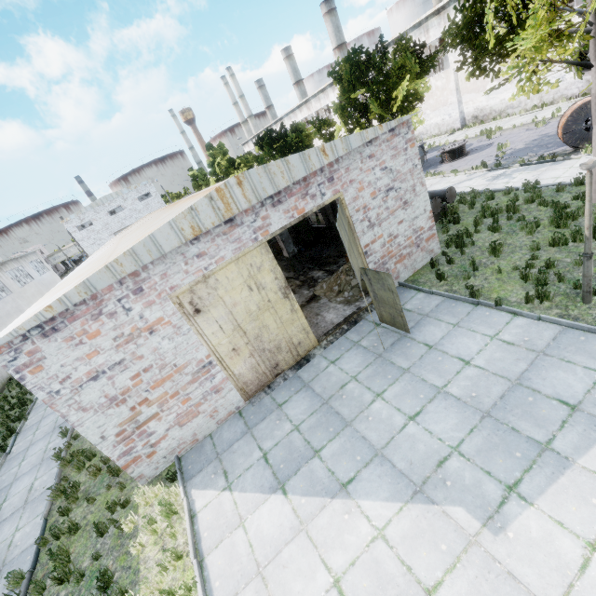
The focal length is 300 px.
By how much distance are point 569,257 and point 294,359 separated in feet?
28.1

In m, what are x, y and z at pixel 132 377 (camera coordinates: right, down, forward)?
(-4.08, 1.96, 7.35)

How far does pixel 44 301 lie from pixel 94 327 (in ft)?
7.97

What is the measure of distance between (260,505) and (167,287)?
5.30 meters

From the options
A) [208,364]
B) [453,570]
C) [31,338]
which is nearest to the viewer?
[453,570]

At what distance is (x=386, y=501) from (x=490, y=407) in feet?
9.10

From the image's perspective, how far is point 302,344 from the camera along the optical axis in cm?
955

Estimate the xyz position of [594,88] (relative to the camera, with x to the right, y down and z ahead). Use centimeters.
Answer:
(872, -615, 877)

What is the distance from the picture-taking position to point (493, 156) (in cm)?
1866

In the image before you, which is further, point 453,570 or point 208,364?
point 208,364

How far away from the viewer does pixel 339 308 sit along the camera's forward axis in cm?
1121

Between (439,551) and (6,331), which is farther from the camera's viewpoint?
(6,331)

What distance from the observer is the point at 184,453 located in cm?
843

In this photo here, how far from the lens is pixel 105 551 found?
689cm

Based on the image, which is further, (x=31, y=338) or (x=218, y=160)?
(x=218, y=160)

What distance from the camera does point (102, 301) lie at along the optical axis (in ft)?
21.9

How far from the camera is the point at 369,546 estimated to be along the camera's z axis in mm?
4926

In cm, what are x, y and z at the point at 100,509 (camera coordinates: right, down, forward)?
(-532, 570, 802)

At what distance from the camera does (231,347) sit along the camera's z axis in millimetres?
8406

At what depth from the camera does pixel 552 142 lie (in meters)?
16.4

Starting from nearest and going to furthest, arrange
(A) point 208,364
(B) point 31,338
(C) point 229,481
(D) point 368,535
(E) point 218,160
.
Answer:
(D) point 368,535
(B) point 31,338
(C) point 229,481
(A) point 208,364
(E) point 218,160

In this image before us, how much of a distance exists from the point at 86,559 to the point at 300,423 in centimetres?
581

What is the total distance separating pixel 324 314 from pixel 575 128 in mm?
14634
